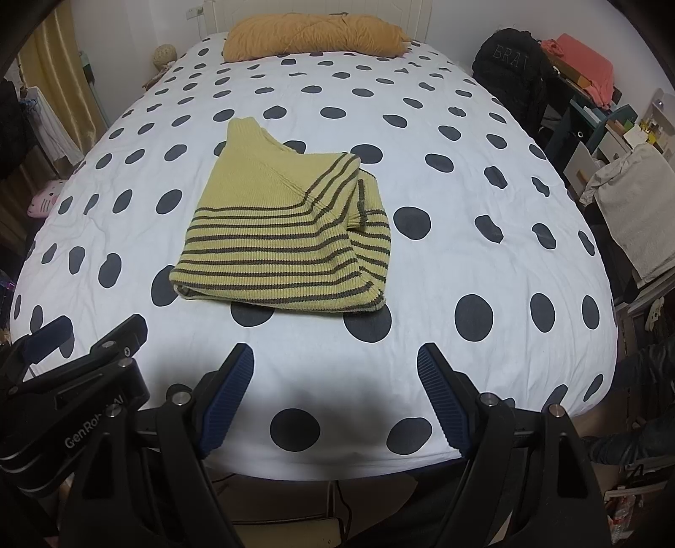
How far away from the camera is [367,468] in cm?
27.1

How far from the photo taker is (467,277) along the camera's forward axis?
0.332 meters

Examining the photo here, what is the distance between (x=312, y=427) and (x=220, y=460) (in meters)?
0.144

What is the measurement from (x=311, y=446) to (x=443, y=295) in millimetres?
254

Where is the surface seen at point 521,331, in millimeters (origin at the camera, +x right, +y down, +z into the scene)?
(264, 78, 295)

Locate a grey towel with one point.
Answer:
[636, 211]

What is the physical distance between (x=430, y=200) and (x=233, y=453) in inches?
18.80

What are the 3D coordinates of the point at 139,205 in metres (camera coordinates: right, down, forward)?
(-0.384, -0.142, 0.388)

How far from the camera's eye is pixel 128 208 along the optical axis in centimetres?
38.5

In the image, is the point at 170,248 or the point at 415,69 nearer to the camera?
the point at 170,248

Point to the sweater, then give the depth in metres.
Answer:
(283,236), 0.303 metres

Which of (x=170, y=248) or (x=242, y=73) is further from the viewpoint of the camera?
(x=242, y=73)

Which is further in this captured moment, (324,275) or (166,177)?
(166,177)

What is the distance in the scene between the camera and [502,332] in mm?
295

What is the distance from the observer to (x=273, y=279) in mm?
288

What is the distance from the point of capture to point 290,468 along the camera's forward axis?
0.265m

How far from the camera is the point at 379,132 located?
0.485 metres

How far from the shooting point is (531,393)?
0.889 ft

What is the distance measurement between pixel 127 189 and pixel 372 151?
1.736 feet
